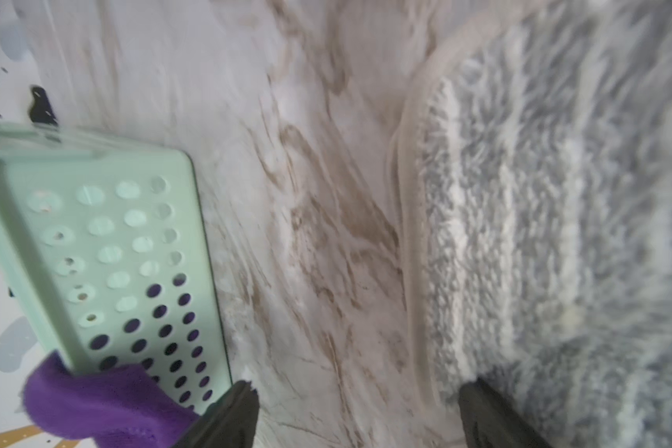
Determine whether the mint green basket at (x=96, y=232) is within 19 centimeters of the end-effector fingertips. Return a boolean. true
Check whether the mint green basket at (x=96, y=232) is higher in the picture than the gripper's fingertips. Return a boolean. true
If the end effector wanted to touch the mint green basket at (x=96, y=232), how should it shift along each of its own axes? left by 12.5 centimeters; up by 3.5 centimeters; forward by 5.0 centimeters
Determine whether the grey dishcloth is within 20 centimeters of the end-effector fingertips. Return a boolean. true
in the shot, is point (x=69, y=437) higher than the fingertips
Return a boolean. false
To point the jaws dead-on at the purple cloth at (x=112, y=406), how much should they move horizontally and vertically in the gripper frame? left by 11.6 centimeters; down by 3.2 centimeters
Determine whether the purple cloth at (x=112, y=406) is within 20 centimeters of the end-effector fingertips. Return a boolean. true
